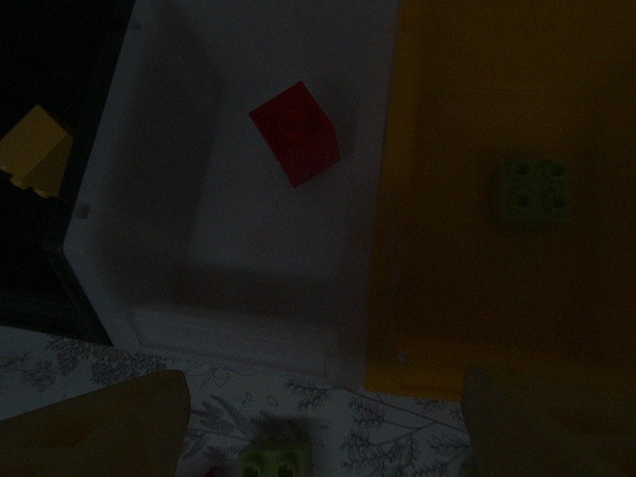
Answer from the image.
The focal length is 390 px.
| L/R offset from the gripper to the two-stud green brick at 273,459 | 2.2 cm left. |
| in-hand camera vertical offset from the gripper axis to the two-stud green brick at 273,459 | 9.5 cm down. |
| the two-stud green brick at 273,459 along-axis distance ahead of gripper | 4.8 cm. |
